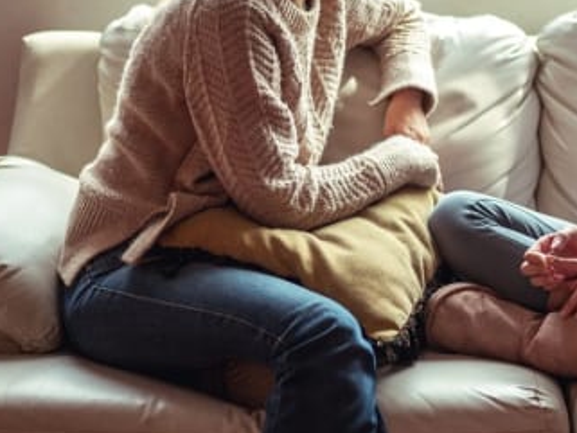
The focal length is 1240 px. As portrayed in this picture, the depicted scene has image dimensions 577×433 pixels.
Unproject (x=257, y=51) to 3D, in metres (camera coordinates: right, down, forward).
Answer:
(-0.05, -0.25, 1.85)

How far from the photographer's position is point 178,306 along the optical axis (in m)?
1.81

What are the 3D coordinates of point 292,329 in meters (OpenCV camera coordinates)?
(0.01, 0.16, 1.73)

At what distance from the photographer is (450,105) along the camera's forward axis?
7.44ft

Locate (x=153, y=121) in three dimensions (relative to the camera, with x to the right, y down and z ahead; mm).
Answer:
(-204, -146, 1919)

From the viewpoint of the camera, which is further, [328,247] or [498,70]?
[498,70]

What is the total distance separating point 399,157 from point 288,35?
0.97 ft

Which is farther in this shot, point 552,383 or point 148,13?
point 148,13

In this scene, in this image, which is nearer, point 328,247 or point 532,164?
point 328,247

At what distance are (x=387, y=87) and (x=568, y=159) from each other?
0.38m

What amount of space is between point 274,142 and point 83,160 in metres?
0.66

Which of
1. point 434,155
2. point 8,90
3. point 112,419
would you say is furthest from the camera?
point 8,90

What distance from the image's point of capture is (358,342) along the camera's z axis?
1.72 m

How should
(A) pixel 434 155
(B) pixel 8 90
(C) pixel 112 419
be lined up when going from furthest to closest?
(B) pixel 8 90
(A) pixel 434 155
(C) pixel 112 419

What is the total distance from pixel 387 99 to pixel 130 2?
2.37 feet

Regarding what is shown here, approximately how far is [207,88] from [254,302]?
324mm

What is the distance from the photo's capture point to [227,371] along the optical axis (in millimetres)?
1847

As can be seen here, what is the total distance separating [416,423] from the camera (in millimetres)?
1728

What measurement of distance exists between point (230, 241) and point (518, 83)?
0.74 m

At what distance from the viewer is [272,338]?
5.70 feet

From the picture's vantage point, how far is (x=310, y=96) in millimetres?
2063

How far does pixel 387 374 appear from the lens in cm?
182

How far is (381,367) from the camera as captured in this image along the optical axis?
1826 mm
